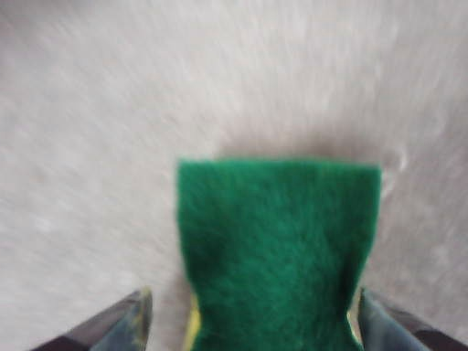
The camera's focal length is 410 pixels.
As far as I can tell, the sponge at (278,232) is 13.7 cm from the camera.
The side offset from the fingertips to the sponge works out to 0.8 cm right.
From the wrist cam's viewpoint, getting the tool on the sponge means going up.
